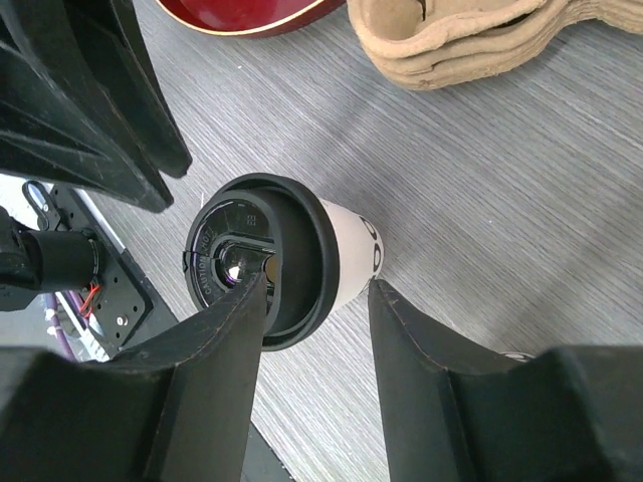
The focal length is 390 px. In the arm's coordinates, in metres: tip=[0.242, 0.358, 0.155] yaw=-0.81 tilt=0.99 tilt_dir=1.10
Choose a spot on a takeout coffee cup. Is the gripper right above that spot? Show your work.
Takeout coffee cup: pixel (317, 251)
Where the gripper would land: (410, 273)
Gap right in the image ≈ -0.012 m
Gap up in the image ≈ 0.015 m
Image right, in the arm's axes = (cos(yaw), sin(yaw)) = (cos(-0.81), sin(-0.81)) = (0.689, -0.724)
Image up, in the arm's axes = (-sin(yaw), cos(yaw)) = (0.724, 0.689)
Move = gap right · image right + gap up · image up = -0.012 · (0.689, -0.724) + 0.015 · (0.724, 0.689) = (0.003, 0.019) m
Target = tip + move = (0.242, 0.358) + (0.003, 0.019) = (0.245, 0.377) m
Distance to move = √(0.003² + 0.019²) = 0.019 m
Lined up (within 0.02 m)? 0.019 < 0.02, so yes
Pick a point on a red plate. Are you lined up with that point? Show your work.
Red plate: pixel (215, 17)
Where the gripper would land: (410, 273)
Gap right in the image ≈ -0.165 m
Gap up in the image ≈ 0.218 m
Image right, in the arm's axes = (cos(yaw), sin(yaw)) = (cos(-0.81), sin(-0.81)) = (0.689, -0.724)
Image up, in the arm's axes = (-sin(yaw), cos(yaw)) = (0.724, 0.689)
Move = gap right · image right + gap up · image up = -0.165 · (0.689, -0.724) + 0.218 · (0.724, 0.689) = (0.044, 0.270) m
Target = tip + move = (0.242, 0.358) + (0.044, 0.270) = (0.286, 0.628) m
Distance to move = √(0.044² + 0.270²) = 0.274 m
Lined up (within 0.02 m)? 0.274 ≥ 0.02, so no
